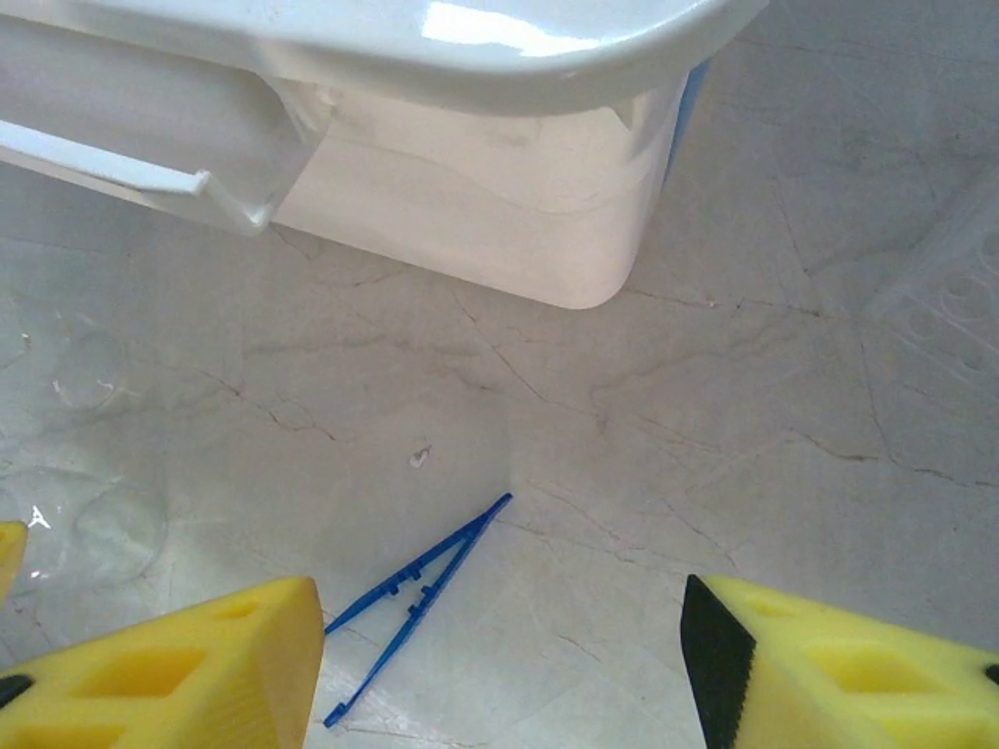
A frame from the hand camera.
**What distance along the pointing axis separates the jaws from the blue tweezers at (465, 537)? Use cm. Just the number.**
11.3

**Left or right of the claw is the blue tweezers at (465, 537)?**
left

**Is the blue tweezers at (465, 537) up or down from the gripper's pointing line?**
down

